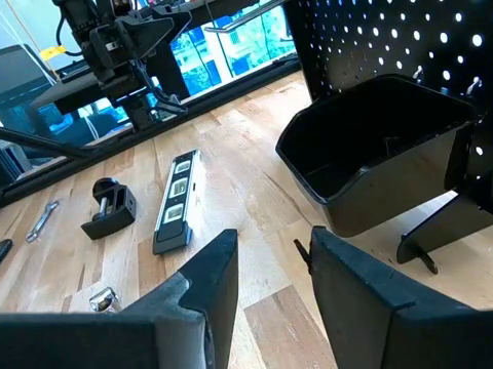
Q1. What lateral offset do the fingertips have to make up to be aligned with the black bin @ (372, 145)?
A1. right 9.8 cm

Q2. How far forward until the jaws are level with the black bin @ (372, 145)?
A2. 18.2 cm

